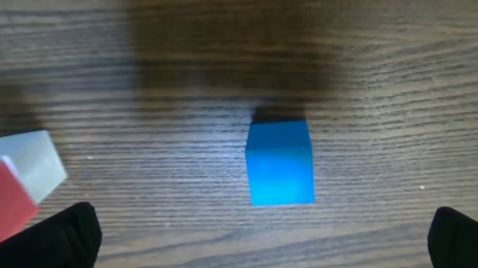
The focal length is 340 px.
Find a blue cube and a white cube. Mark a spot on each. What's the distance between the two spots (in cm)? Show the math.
Blue cube: pixel (278, 153), depth ~ 13.1 cm
White cube: pixel (26, 149), depth ~ 14.6 cm
Difference in the image plane ~ 10.7 cm
Depth difference = 14.6 - 13.1 = 1.5 cm
Distance = sqrt(difference in the image plane**2 + depth difference**2) = sqrt(10.7**2 + 1.5**2) = 10.8 cm
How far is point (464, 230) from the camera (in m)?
0.083
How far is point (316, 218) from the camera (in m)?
0.173
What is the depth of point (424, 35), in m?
0.139
